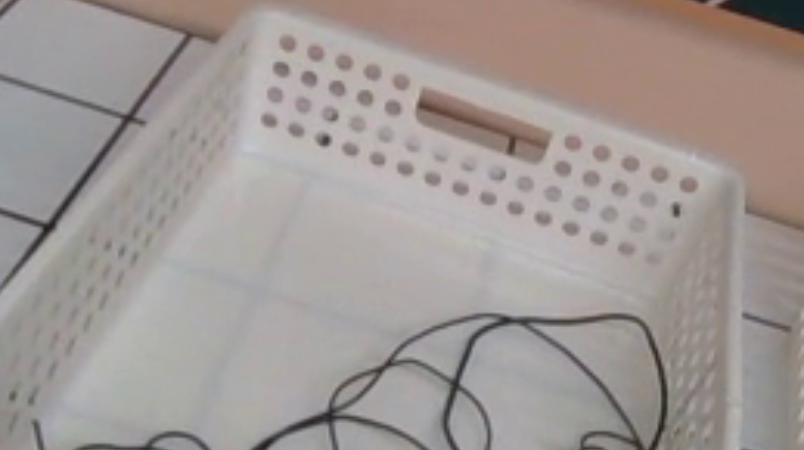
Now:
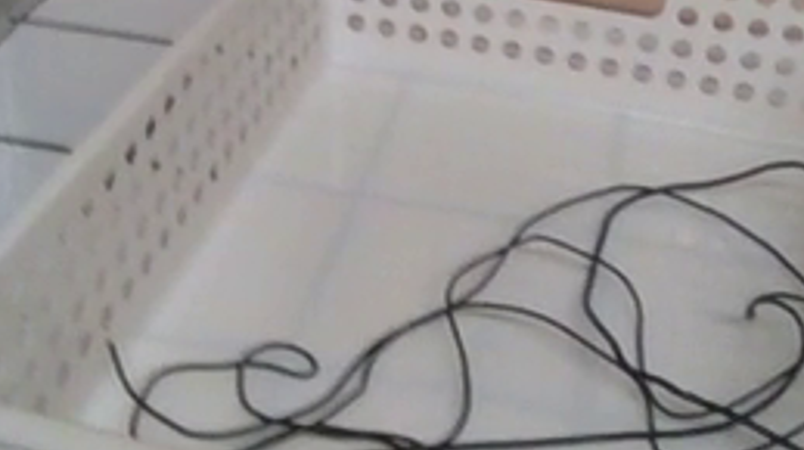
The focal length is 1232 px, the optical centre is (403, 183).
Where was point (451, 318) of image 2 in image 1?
[331, 424]
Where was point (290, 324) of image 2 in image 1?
[190, 413]
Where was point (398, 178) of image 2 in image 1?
[293, 278]
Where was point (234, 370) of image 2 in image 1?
out of view
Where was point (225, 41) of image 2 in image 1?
[162, 148]
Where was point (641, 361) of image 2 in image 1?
out of view
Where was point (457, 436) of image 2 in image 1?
out of view
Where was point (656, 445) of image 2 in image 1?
out of view
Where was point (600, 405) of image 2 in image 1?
out of view
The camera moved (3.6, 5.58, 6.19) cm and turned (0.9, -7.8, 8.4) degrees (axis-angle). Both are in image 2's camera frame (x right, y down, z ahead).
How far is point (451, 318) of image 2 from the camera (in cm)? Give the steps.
In image 1: (331, 424)
Lens distortion: small
Without the rotation = (331, 424) rotated by (-0.9, 7.8, -8.4) degrees = (536, 441)
Parallax in y = 441 - 318 = 123 px
Pixels from centre = 441 - 183 = 258 px
Depth = (focal length · move down - pixels from centre · move ahead) / parallax = (1232 · 5.58 - 258 · 6.19) / 123 = (6874.56 - 1597.02) / 123 = 5277.54 / 123 = 42.9 cm
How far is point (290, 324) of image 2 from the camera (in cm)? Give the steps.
In image 1: (190, 413)
Lens distortion: small
Without the rotation = (190, 413) rotated by (-0.9, 7.8, -8.4) degrees = (396, 446)
Parallax in y = 446 - 324 = 122 px
Pixels from centre = 446 - 183 = 263 px
Depth = (focal length · move down - pixels from centre · move ahead) / parallax = (1232 · 5.58 - 263 · 6.19) / 122 = (6874.56 - 1627.97) / 122 = 5246.59 / 122 = 43.0 cm
